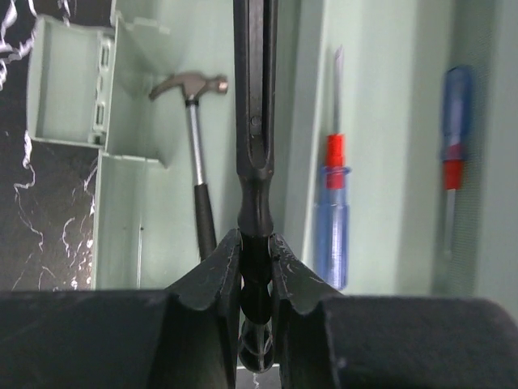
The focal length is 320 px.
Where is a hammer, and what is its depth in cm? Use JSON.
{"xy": [195, 84], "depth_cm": 33.0}
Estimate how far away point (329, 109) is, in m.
0.249
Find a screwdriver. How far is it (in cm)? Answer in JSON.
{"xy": [332, 206], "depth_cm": 23.9}
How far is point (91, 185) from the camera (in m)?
0.326
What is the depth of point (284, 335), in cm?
7.7
